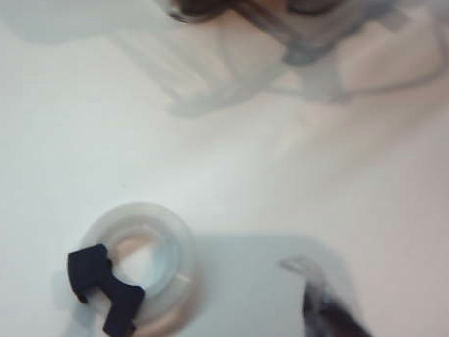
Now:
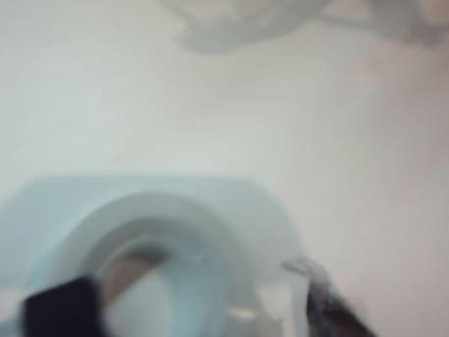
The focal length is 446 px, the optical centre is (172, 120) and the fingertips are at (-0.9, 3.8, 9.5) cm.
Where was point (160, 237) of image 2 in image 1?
[145, 228]
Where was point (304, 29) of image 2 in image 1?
[256, 98]
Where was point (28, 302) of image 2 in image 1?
[70, 254]
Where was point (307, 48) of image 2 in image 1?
[255, 112]
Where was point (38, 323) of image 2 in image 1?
[76, 265]
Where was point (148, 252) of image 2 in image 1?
[140, 236]
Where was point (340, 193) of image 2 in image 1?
[268, 205]
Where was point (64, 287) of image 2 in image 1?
[89, 248]
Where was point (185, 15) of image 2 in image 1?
[173, 93]
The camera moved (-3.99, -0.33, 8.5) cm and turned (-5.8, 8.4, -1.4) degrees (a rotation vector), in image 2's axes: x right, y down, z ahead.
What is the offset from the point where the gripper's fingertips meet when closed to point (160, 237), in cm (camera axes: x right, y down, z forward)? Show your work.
Match in image 1: (145, 228)
Lens distortion: small
Corrected for the turn = (145, 228) rotated by (5.8, -8.4, 1.4) degrees = (77, 181)
Shift in x = 77 − 160 = -83 px
Pixels from centre = 77 − 172 = -95 px
Depth = (focal length × move right − pixels from centre × move ahead) / shift = (446 × (-3.99) − (-95) × 8.5) / (-83) = (-1779.54 − (-807.5)) / (-83) = -972.04 / (-83) = 11.7 cm
Right of the camera = (x − centre x) × depth / focal length = (160 − 172) × 11.7 / 446 = -0.3 cm
Down from the camera = (y − centre y) × depth / focal length = (237 − 120) × 11.7 / 446 = 3.1 cm
Offset = (right, down, depth) − fingertips = (-0.3, 3.1, 11.7) − (-0.9, 3.8, 9.5) = (0.6, -0.7, 2.2) cm
Would the fingertips close on that exact spot? no
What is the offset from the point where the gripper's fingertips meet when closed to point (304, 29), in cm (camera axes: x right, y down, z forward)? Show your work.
Match in image 1: (256, 98)
Lens distortion: small
Corrected for the turn = (256, 98) rotated by (5.8, -8.4, 1.4) degrees = (191, 54)
Shift in x = 191 − 304 = -113 px
Pixels from centre = 191 − 172 = 19 px
Depth = (focal length × move right − pixels from centre × move ahead) / shift = (446 × (-3.99) − 19 × 8.5) / (-113) = (-1779.54 − 161.5) / (-113) = -1941.04 / (-113) = 17.2 cm
Right of the camera = (x − centre x) × depth / focal length = (304 − 172) × 17.2 / 446 = 5.1 cm
Down from the camera = (y − centre y) × depth / focal length = (29 − 120) × 17.2 / 446 = -3.5 cm
Offset = (right, down, depth) − fingertips = (5.1, -3.5, 17.2) − (-0.9, 3.8, 9.5) = (6.0, -7.3, 7.7) cm
Would the fingertips close on that exact spot? no
